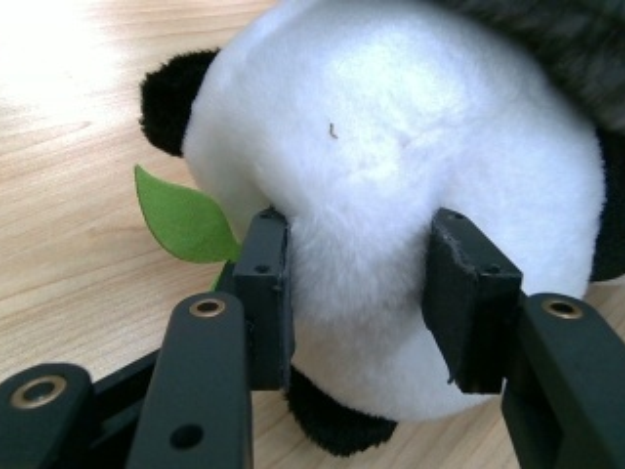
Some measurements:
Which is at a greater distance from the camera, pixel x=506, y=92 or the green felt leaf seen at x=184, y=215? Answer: The green felt leaf seen at x=184, y=215
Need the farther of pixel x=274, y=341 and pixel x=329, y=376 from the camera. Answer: Pixel x=329, y=376
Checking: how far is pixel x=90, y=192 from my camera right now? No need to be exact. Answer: 18 centimeters
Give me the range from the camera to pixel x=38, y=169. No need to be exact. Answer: 18 centimeters
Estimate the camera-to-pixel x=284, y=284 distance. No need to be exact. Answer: 8 centimeters
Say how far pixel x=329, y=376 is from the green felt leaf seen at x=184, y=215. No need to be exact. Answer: 6 centimeters
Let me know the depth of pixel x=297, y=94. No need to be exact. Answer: 9 centimeters
